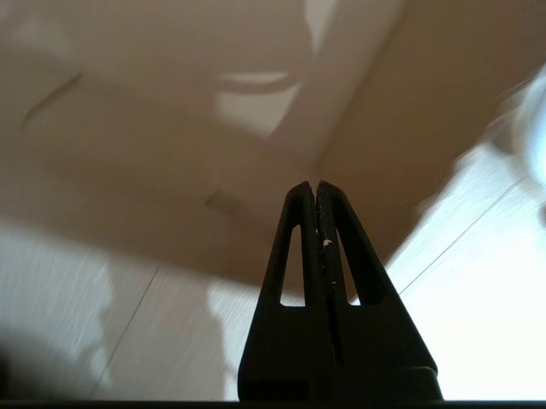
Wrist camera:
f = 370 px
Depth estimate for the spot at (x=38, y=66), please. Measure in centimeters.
23.3 centimeters from the camera.

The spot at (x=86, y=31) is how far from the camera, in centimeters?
The depth is 21.9 centimeters.

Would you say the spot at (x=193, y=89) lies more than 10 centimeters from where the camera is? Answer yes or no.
yes

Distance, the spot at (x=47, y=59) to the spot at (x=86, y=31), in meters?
~0.035 meters

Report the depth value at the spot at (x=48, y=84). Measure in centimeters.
I'd estimate 24.1 centimeters.

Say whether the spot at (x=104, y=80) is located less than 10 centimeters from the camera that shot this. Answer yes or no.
no

